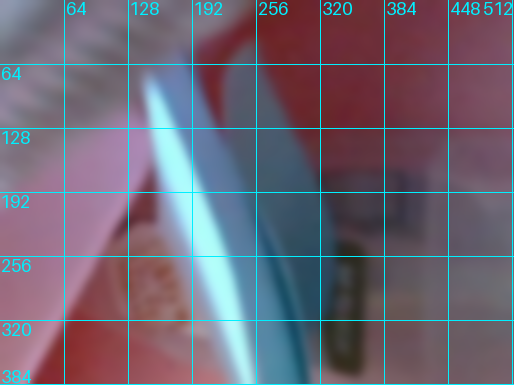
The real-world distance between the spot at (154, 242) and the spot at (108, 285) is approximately 22 millimeters.
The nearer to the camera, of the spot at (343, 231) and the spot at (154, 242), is the spot at (343, 231).
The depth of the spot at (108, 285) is 151 millimeters.
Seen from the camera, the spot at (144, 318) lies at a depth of 144 millimeters.
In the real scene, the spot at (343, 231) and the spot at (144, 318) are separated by 55 millimeters, point to point.
